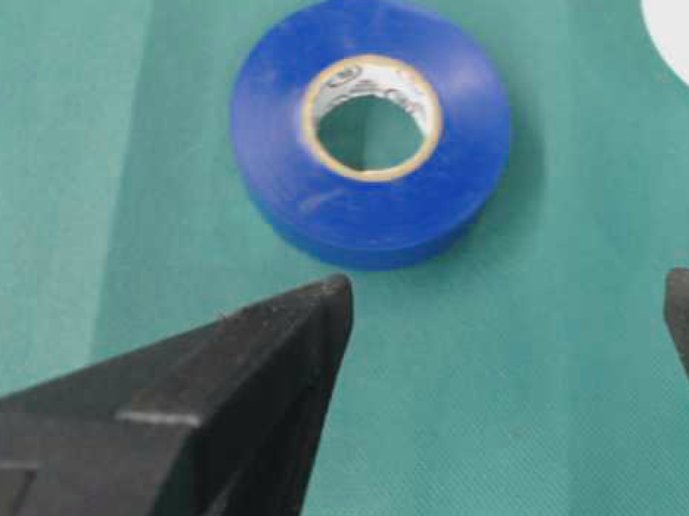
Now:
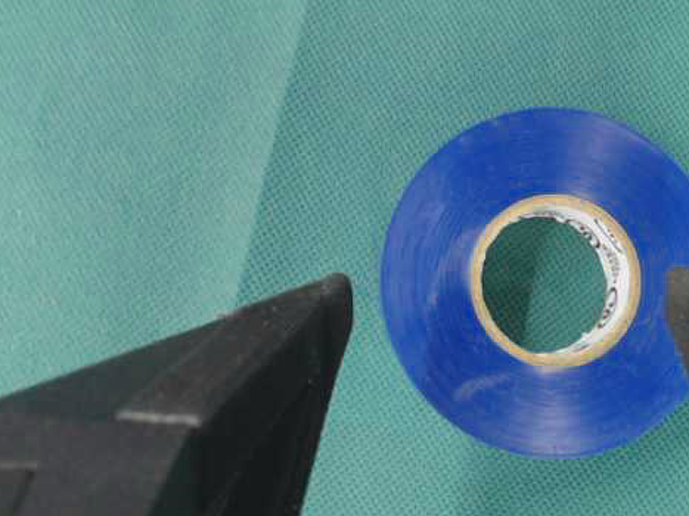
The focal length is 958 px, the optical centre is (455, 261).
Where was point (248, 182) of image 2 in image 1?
[122, 93]
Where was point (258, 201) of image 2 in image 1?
[131, 106]
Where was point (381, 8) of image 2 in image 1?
out of view
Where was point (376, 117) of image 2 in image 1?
[222, 36]
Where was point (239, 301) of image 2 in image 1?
[122, 182]
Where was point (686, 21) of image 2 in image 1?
out of view
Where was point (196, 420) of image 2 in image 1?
on the gripper
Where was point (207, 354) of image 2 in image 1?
on the gripper
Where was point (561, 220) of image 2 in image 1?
[379, 92]
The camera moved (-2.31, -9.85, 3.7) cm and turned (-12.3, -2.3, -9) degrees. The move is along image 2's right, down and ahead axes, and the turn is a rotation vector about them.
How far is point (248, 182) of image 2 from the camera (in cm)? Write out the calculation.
Match in image 1: (122, 93)
Lens distortion: small
Without the rotation = (122, 93) rotated by (12.3, 2.3, 9) degrees = (192, -178)
Parallax in y = -178 - 182 = -360 px
Pixels from centre = -178 - 261 = -439 px
Depth = (focal length * move down - pixels from centre * move ahead) / parallax = (958 * (-9.85) - (-439) * 3.7) / (-360) = (-9436.3 - (-1624.3)) / (-360) = -7812 / (-360) = 21.7 cm
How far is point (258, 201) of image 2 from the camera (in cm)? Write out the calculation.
Match in image 1: (131, 106)
Lens distortion: small
Without the rotation = (131, 106) rotated by (12.3, 2.3, 9) degrees = (200, -162)
Parallax in y = -162 - 201 = -363 px
Pixels from centre = -162 - 261 = -423 px
Depth = (focal length * move down - pixels from centre * move ahead) / parallax = (958 * (-9.85) - (-423) * 3.7) / (-363) = (-9436.3 - (-1565.1)) / (-363) = -7871.2 / (-363) = 21.7 cm
